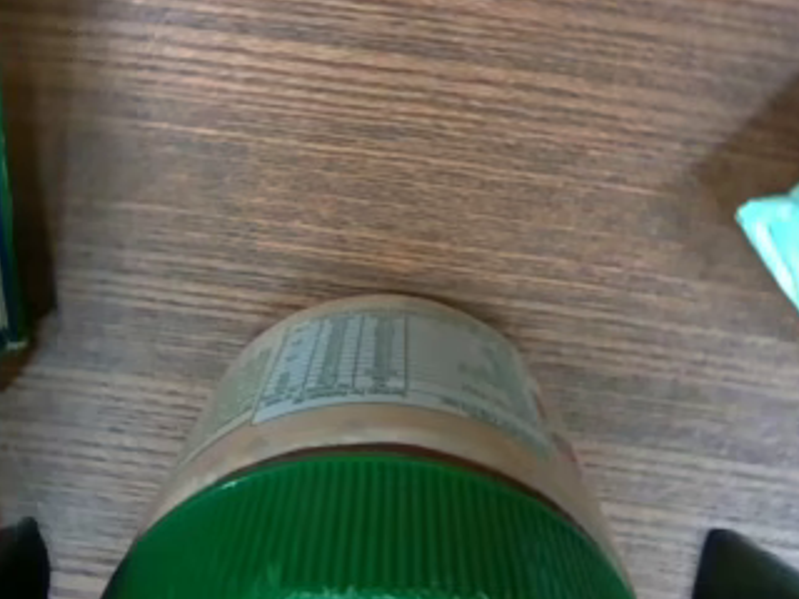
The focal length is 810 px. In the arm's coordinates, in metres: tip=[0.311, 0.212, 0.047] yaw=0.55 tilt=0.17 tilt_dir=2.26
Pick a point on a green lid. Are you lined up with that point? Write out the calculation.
Green lid: pixel (363, 585)
Spot straight below the gripper: (377, 378)
Gap right in the picture ≈ 0.000 m
Gap up in the picture ≈ 0.016 m (measured parallel to the ground, though from here the point appears below the landing spot)
Picture right, in the arm's axes = (cos(yaw), sin(yaw)) = (cos(0.55), sin(0.55)) = (0.853, 0.523)
Picture up, in the arm's axes = (-sin(yaw), cos(yaw)) = (-0.523, 0.853)
Move = gap right * picture right + gap up * picture up = 0.000 * (0.853, 0.523) + 0.016 * (-0.523, 0.853) = (-0.008, 0.014) m
New position = tip + move = (0.311, 0.212) + (-0.008, 0.014) = (0.303, 0.226) m
Distance to move = sqrt((-0.008)^2 + 0.014^2) = 0.016 m
Lined up (within 0.02 m)? 0.016 < 0.02, so yes
